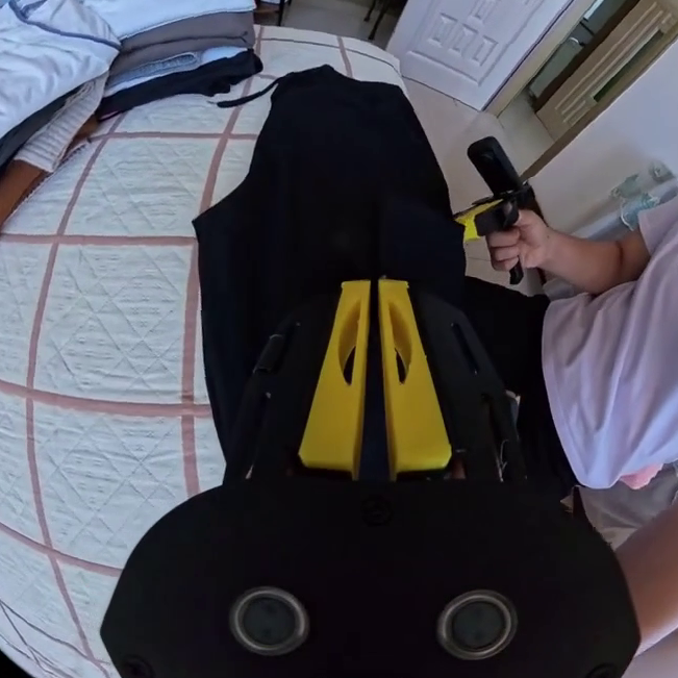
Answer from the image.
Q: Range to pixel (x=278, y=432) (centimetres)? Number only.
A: 7
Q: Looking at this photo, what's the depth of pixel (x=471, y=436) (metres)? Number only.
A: 0.07
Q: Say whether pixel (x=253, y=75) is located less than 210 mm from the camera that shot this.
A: No
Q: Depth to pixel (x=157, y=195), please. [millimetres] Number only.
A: 371
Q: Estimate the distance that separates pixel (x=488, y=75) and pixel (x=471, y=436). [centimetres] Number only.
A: 276
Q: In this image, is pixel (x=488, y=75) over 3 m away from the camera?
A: No
